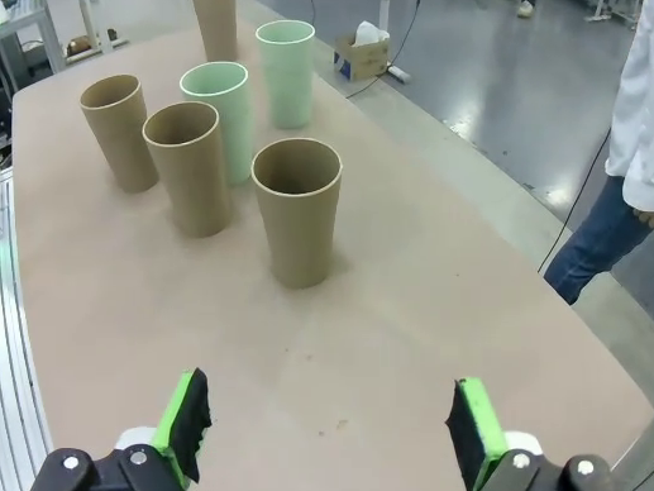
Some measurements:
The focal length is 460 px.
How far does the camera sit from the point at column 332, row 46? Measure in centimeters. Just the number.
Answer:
289.7
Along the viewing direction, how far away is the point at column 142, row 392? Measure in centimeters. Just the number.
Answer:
43.9
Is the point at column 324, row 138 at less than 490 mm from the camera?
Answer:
nope
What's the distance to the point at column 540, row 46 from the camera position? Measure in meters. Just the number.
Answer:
3.048
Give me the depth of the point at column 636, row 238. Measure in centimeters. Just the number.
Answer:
91.4
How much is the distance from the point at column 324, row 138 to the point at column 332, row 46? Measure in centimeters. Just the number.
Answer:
248.2
